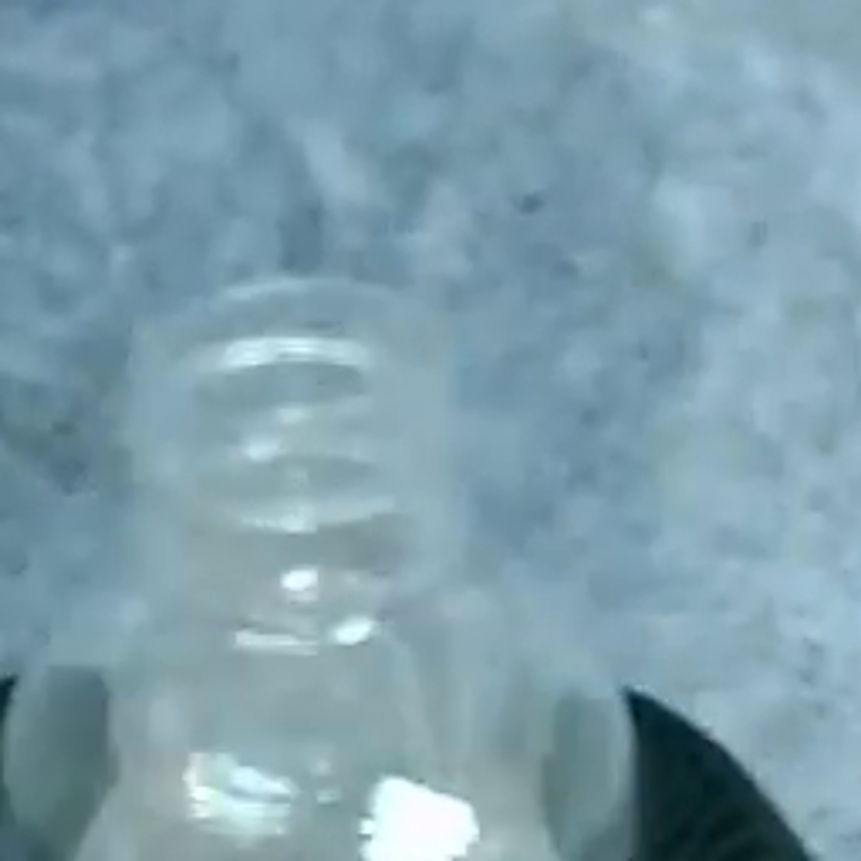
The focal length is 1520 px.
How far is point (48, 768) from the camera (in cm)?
10.8
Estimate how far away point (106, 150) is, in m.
0.104
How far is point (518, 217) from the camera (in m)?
0.104
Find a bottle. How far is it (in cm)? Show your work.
Pixel: (275, 798)
Opposite edges: (1, 759), (629, 759)
Apparent span = 629 - 1 = 628 px
Actual span ≈ 4.5 cm
Distance from the camera = focal length × actual span / apparent span = 1520 × 4.5 / 628 = 10.9 cm
